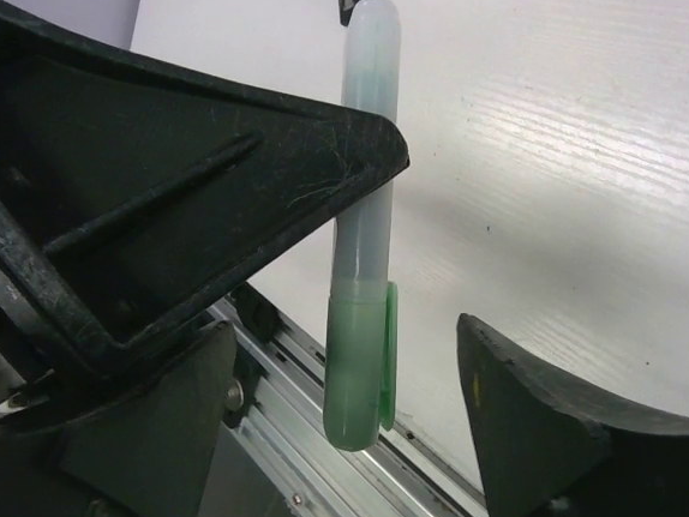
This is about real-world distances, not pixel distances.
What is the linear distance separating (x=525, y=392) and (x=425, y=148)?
0.761ft

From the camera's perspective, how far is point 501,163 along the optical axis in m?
0.266

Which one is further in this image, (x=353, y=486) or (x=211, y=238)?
(x=353, y=486)

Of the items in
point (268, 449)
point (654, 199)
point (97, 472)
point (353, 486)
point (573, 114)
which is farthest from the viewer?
point (268, 449)

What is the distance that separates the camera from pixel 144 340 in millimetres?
87

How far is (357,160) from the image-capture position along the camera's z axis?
4.41 inches

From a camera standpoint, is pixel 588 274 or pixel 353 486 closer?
pixel 588 274

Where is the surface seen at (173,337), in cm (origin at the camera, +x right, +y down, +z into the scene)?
(-3.2, 1.5, 9.1)

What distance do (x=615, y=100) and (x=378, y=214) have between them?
17.9 cm

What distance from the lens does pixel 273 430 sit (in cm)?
39.4

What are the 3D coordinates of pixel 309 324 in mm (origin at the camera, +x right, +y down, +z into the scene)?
(-27, 51, 365)

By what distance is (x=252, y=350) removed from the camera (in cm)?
41.2

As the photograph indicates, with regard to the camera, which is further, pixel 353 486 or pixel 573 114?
pixel 353 486

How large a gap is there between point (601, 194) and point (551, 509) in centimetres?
19.4

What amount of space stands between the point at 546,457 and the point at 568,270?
0.183m

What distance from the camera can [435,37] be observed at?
29.5 cm

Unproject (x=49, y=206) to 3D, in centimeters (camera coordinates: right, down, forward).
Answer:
(-5.7, -1.0, 9.3)

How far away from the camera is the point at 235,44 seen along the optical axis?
1.423 feet

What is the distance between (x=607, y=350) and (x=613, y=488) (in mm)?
195

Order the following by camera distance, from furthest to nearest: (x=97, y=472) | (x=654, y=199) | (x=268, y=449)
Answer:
(x=268, y=449), (x=654, y=199), (x=97, y=472)

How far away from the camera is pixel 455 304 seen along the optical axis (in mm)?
284

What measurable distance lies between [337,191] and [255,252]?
0.080 ft

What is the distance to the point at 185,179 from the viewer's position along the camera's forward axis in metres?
0.098
